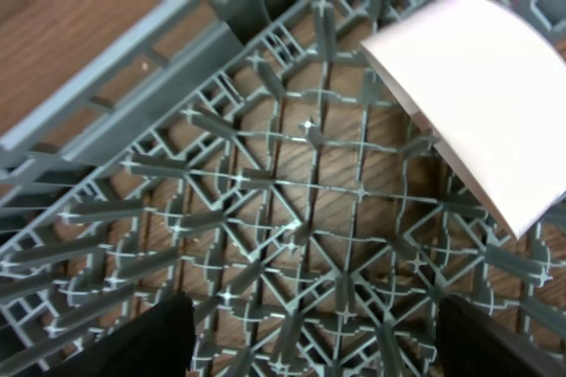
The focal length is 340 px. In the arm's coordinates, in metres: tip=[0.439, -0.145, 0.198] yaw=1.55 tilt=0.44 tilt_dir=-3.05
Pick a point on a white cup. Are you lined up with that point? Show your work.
White cup: pixel (485, 105)
Where the gripper would land: (327, 231)
Offset right in the picture ≈ 0.060 m
Offset up in the picture ≈ 0.065 m
Picture right, in the arm's axes = (cos(yaw), sin(yaw)) = (cos(1.55), sin(1.55)) = (0.021, 1.000)
Picture up, in the arm's axes = (-sin(yaw), cos(yaw)) = (-1.000, 0.021)
Move = offset right × picture right + offset up × picture up = 0.060 × (0.021, 1.000) + 0.065 × (-1.000, 0.021) = (-0.064, 0.061) m
New position = tip + move = (0.439, -0.145) + (-0.064, 0.061) = (0.375, -0.084) m
Distance to move = √((-0.064)² + 0.061²) = 0.088 m
Lined up (within 0.02 m)? 0.088 ≥ 0.02, so no
